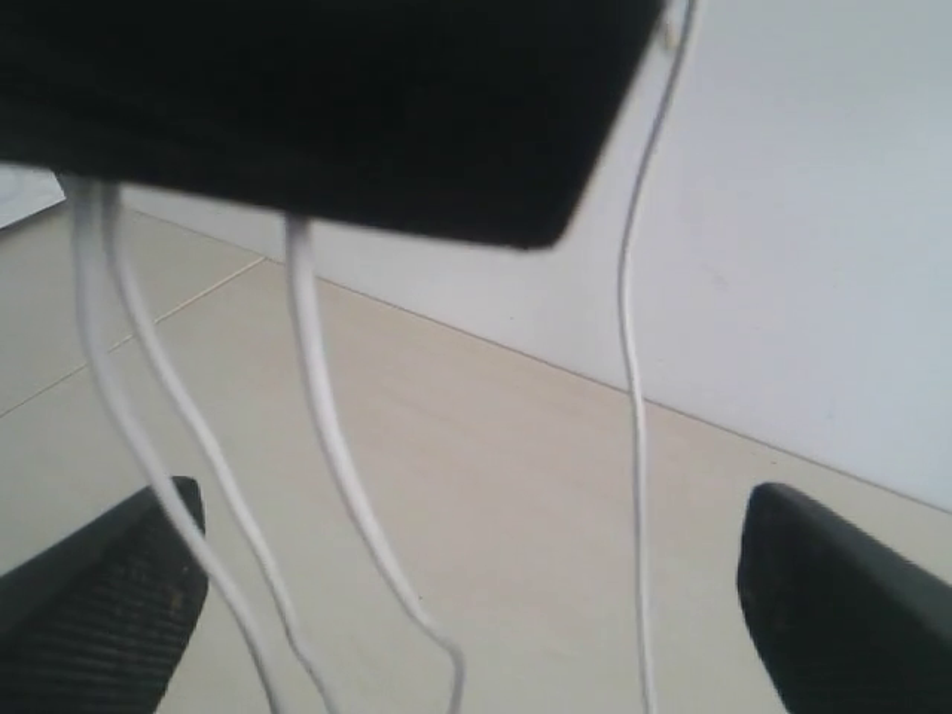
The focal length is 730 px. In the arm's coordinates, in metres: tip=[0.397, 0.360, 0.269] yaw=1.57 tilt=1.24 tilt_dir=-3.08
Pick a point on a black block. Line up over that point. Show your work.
Black block: at (299, 104)
Going straight down, the gripper lands: below the image
Error right in the image ≈ -0.001 m
Error up in the image ≈ -0.014 m (as if seen from straight overhead; perspective puts the point's pixel above the landing spot)
Image right, in the arm's axes = (cos(yaw), sin(yaw)) = (cos(1.57), sin(1.57)) = (0.001, 1.000)
Image up, in the arm's axes = (-sin(yaw), cos(yaw)) = (-1.000, 0.001)
Move = error right · image right + error up · image up = -0.001 · (0.001, 1.000) + (-0.014) · (-1.000, 0.001) = (0.014, -0.001) m
Target = tip + move = (0.397, 0.360) + (0.014, -0.001) = (0.411, 0.359) m
Distance to move = √(0.014² + (-0.001)²) = 0.014 m
Lined up before moving (within 0.02 m)? 0.014 < 0.02, so yes
